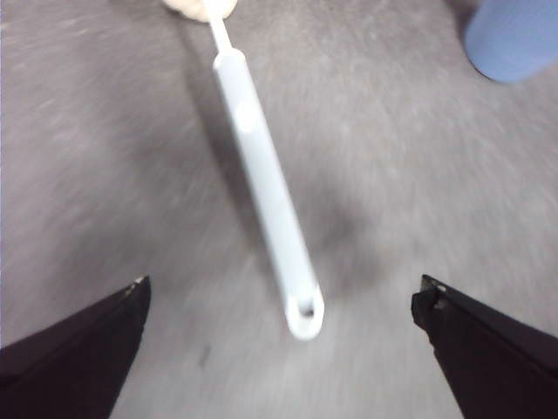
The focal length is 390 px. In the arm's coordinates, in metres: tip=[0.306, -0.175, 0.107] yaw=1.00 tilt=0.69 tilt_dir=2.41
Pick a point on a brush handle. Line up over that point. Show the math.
Brush handle: at (302, 301)
Where the gripper would land: (265, 311)
Offset right in the image ≈ 0.020 m
Offset up in the image ≈ 0.004 m
Image right, in the arm's axes = (cos(yaw), sin(yaw)) = (cos(1.00), sin(1.00)) = (0.540, 0.841)
Image up, in the arm's axes = (-sin(yaw), cos(yaw)) = (-0.841, 0.540)
Move = offset right × image right + offset up × image up = 0.020 × (0.540, 0.841) + 0.004 × (-0.841, 0.540) = (0.007, 0.019) m
Target = tip + move = (0.306, -0.175) + (0.007, 0.019) = (0.313, -0.156) m
Length of the move = √(0.007² + 0.019²) = 0.02025 m
Lined up already (within 0.02 m)? 0.02025 ≥ 0.02, so no
